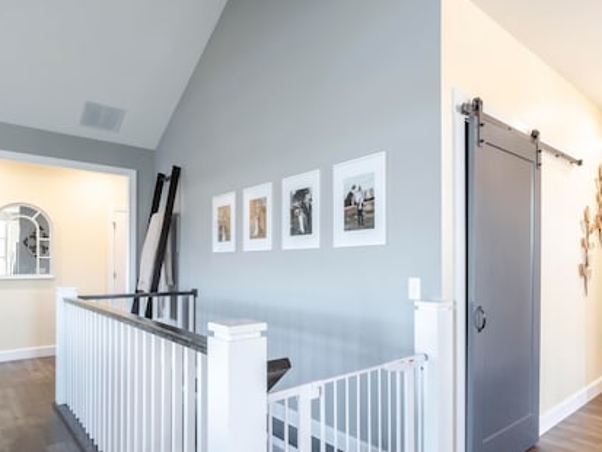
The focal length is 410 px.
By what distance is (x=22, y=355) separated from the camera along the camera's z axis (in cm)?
547

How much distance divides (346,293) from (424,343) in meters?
0.77

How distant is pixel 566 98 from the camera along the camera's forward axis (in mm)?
3274

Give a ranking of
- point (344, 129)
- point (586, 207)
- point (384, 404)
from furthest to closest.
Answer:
point (586, 207)
point (344, 129)
point (384, 404)

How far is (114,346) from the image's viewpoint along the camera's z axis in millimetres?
2317

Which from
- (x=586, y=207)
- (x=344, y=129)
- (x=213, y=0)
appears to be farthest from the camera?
(x=213, y=0)

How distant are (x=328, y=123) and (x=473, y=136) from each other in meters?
1.01

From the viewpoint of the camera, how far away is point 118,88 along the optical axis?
186 inches

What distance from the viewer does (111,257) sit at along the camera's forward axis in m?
6.17

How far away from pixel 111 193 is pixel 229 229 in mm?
3140

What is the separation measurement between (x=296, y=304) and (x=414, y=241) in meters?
1.17

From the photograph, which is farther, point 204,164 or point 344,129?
point 204,164

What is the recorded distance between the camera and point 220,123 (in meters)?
4.21

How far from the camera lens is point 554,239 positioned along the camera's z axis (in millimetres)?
3035

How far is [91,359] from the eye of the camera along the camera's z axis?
109 inches

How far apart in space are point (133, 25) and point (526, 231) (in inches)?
155

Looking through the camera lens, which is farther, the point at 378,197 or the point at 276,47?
the point at 276,47

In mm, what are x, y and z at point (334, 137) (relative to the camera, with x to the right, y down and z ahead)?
(238, -584, 2824)

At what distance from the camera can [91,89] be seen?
4.63 meters

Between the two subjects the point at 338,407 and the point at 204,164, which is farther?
the point at 204,164

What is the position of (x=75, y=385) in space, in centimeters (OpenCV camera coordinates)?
(-170, 122, 317)

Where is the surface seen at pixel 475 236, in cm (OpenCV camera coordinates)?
(96, 6, 219)

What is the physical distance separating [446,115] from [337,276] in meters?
1.18
